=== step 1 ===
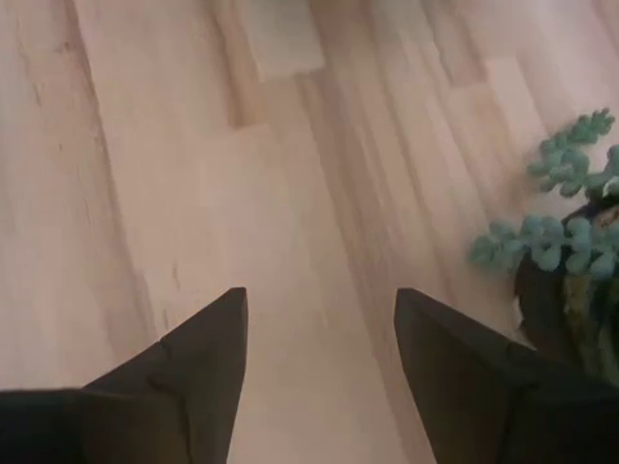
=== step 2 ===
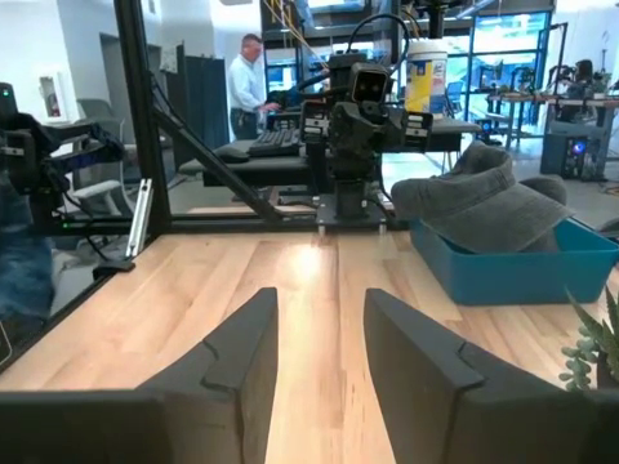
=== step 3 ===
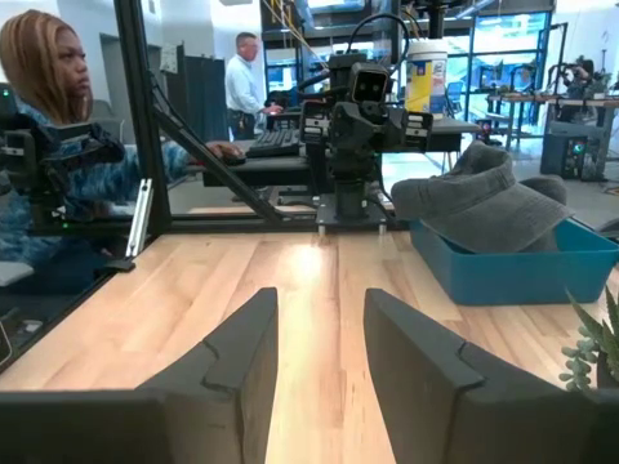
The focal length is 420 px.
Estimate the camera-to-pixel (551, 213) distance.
48.4 centimetres.
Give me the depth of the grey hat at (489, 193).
50.9 centimetres.
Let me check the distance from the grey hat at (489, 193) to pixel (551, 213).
6.8 centimetres.
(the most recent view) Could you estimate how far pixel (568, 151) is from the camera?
407.1 centimetres.
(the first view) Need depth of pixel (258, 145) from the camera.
23.9 centimetres.
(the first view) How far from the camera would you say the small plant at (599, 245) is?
17.3 centimetres.
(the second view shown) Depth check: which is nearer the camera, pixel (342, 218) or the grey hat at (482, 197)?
The grey hat at (482, 197).
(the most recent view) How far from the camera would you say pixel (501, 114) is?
460.8 centimetres.
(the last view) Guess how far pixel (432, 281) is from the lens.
56.5 centimetres.
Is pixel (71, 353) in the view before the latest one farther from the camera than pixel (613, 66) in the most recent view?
No.
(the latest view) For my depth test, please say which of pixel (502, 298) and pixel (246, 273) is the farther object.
Pixel (246, 273).
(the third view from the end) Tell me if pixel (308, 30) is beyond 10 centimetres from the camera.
Yes.
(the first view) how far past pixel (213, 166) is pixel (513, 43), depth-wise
3.9 centimetres.
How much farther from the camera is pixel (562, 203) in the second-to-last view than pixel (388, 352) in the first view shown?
30.8 centimetres.
